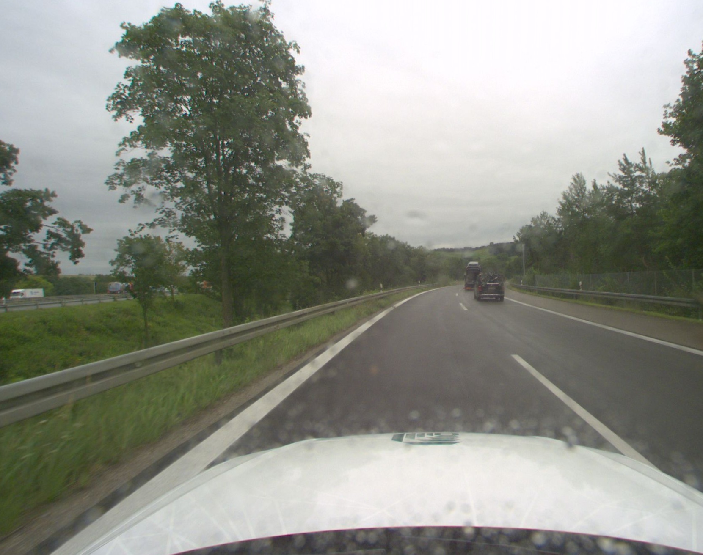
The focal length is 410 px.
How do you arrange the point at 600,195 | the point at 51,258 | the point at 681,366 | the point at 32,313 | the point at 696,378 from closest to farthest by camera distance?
the point at 696,378
the point at 681,366
the point at 51,258
the point at 600,195
the point at 32,313

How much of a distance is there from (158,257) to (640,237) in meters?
38.4

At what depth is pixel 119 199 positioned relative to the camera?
17600 mm

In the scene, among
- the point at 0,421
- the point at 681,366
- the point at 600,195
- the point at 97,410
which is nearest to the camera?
the point at 0,421

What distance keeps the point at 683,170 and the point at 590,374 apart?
1719 centimetres

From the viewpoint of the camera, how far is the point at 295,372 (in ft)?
23.2

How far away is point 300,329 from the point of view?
36.3ft

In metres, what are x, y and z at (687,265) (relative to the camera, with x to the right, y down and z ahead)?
(16.68, -0.58, 17.88)

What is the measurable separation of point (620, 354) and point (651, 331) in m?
4.41

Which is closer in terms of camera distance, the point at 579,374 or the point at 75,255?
the point at 579,374

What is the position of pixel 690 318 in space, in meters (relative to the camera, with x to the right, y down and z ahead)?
(12.93, 1.55, 13.71)

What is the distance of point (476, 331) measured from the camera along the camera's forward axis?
37.7ft

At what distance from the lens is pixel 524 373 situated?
6.32 metres

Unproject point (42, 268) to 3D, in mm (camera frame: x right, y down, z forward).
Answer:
(-15337, -429, 23881)

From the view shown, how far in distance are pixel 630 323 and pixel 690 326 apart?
1.74 m

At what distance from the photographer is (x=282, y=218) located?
2017 cm

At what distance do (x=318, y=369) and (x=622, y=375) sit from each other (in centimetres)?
502

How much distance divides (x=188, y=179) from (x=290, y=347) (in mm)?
11729

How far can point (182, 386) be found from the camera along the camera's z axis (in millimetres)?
5560

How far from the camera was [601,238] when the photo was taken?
26.5m

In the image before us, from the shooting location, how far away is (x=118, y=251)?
122 feet

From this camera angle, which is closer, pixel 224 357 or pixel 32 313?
pixel 224 357

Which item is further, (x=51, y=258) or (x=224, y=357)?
(x=51, y=258)
